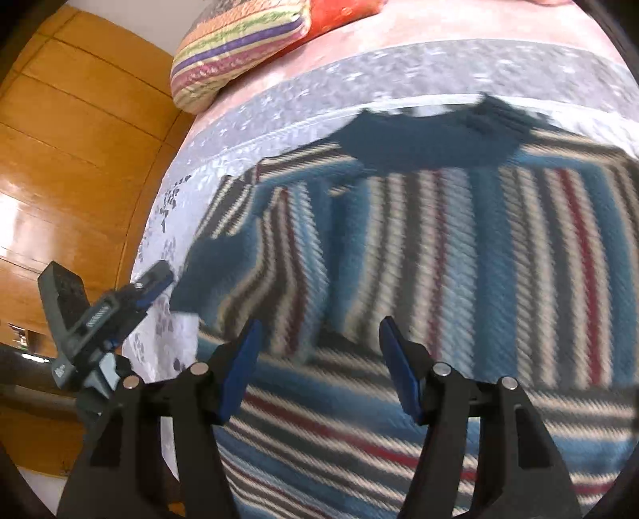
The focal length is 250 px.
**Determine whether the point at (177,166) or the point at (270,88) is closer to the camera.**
The point at (270,88)

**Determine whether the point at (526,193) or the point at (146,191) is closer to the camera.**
The point at (526,193)

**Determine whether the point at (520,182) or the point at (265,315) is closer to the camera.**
The point at (520,182)

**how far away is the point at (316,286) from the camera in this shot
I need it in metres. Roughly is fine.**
Roughly 0.20 meters

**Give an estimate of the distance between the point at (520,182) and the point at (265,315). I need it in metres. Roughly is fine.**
Roughly 0.24 meters

